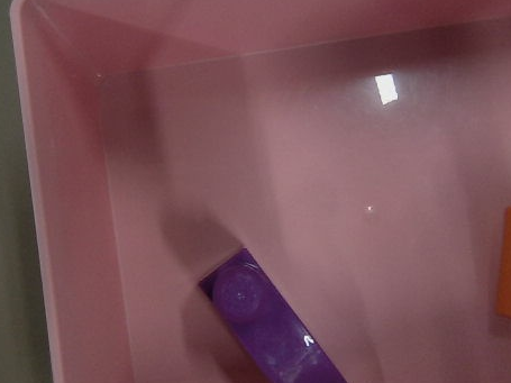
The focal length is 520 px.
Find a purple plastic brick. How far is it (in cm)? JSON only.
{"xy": [246, 299], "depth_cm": 25.0}
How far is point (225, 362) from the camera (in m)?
0.299
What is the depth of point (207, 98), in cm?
32.3
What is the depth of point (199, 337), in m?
0.301
